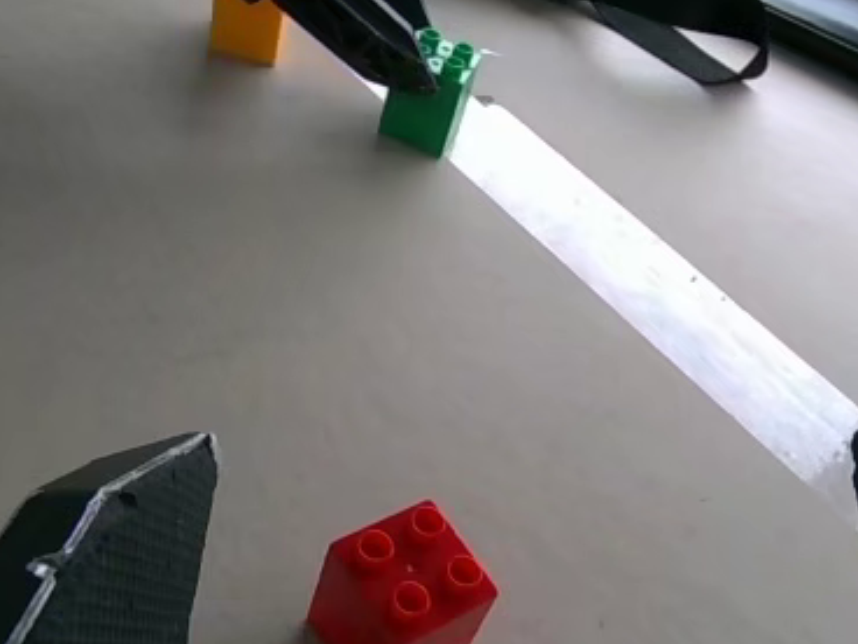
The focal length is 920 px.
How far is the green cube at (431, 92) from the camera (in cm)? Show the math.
True span ≈ 4.6 cm
Opposite edges: (409, 143), (453, 43)
Apparent span = sqrt((453 - 409)^2 + (143 - 43)^2) = 109 px
Depth = focal length * true span / apparent span = 920 * 4.6 / 109 = 38.8 cm
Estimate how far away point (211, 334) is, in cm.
28.2
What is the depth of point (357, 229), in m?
0.340
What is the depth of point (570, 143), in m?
0.427
